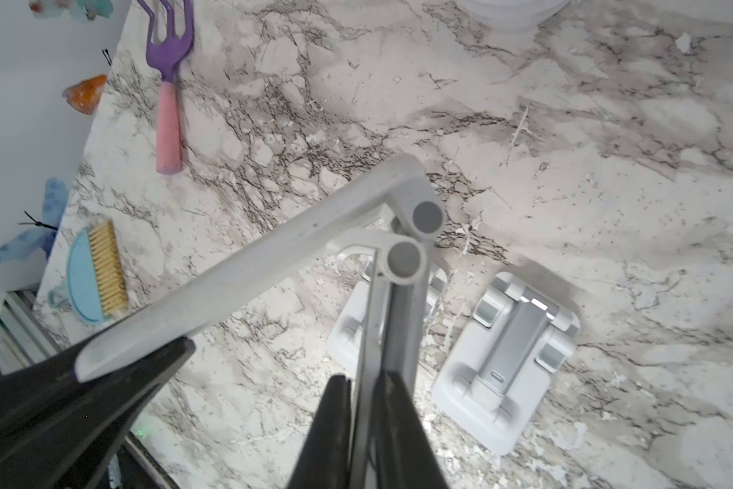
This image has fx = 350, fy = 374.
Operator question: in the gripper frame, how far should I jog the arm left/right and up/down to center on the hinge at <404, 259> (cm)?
1.2cm to the right / 3.4cm up

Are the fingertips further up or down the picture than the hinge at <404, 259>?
down

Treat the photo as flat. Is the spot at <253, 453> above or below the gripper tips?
below

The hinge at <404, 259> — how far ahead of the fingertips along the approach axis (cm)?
1.1cm

